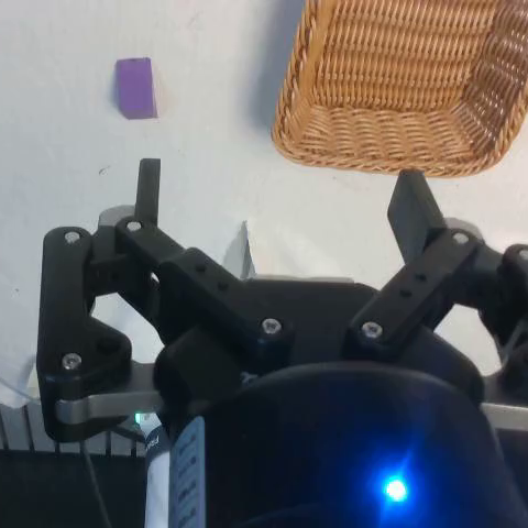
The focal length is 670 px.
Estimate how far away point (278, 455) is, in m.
0.106
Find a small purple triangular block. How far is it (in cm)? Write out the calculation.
Location: (135, 87)
Edge pixels: (130, 59), (136, 119)
Apparent span = √((136 − 130)² + (119 − 59)²) = 60 px
Physical span ≈ 5.0 cm
Depth = focal length × physical span ÷ apparent span = 670 × 5.0 ÷ 60 = 55.8 cm
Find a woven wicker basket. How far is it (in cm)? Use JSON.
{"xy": [376, 153], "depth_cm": 56.5}
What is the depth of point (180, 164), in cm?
64.3
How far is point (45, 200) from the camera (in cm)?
68.2
